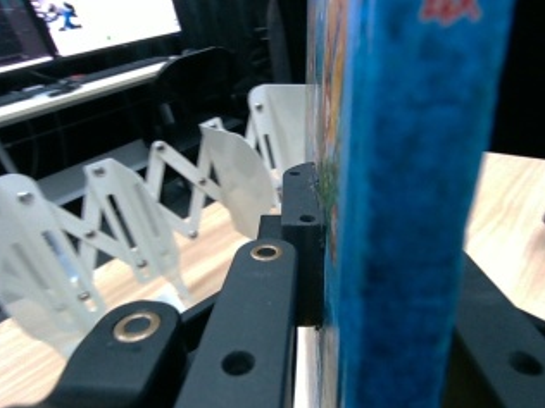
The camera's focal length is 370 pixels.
Q: Guess how far the folding rack located at (112, 222) is from the lens. I need it in mm. Use a full sentence.
A: In this image, the depth of the folding rack located at (112, 222) is roughly 364 millimetres.
Q: depth of the point at (31, 107)
I need it in mm. Use a full sentence.
A: The point at (31, 107) sits 1374 millimetres from the camera.
Q: How much more distant from the viewpoint is the point at (130, 295) than the blue book located at (406, 171)? I need it in mm. Use a full sentence.
A: With the blue book located at (406, 171) set to zero depth, the point at (130, 295) sits at 384 millimetres.
Q: So how far away from us is the point at (399, 174) in this picture? I need it in mm. Use a full sentence.
A: The estimated depth of the point at (399, 174) from the camera is 42 millimetres.
Q: What's the distance to the point at (106, 166) from the camera position? I need it in mm. Use a full sentence.
A: The point at (106, 166) is at a depth of 342 millimetres.
